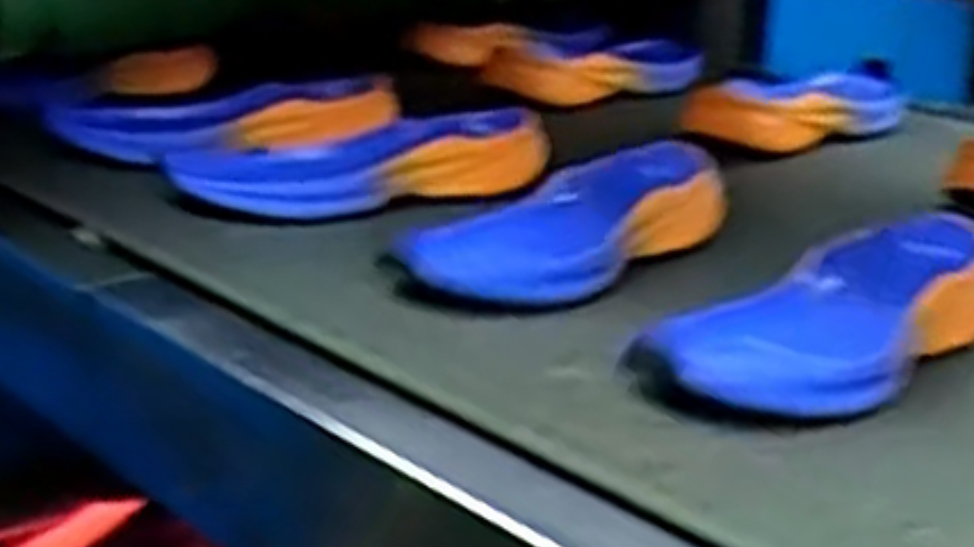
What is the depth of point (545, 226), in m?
0.809
